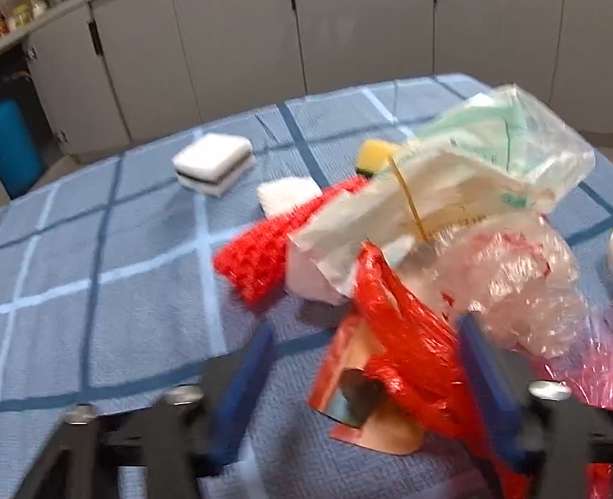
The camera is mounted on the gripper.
distance the surface at (262, 99) and the surface at (111, 100)
Report lengths in centimeters. Return JSON.
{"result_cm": 67.6}
Guess how far the surface at (521, 169) is from the lens. Report lengths in centimeters. Return JSON.
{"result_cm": 13.8}
Quick check: how far is the surface at (173, 240) from the surface at (520, 316)? Report lengths in centimeters. Return JSON.
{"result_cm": 24.9}
In this image, which is closer: the surface at (297, 138) or the surface at (262, 99)? Return JSON.
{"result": "surface at (297, 138)"}
Estimate the camera's range to the surface at (520, 316). Report lengths in centimeters. Return JSON.
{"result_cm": 13.2}
Is it more than 29 centimetres from the camera to the surface at (415, 233)? Return JSON.
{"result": false}
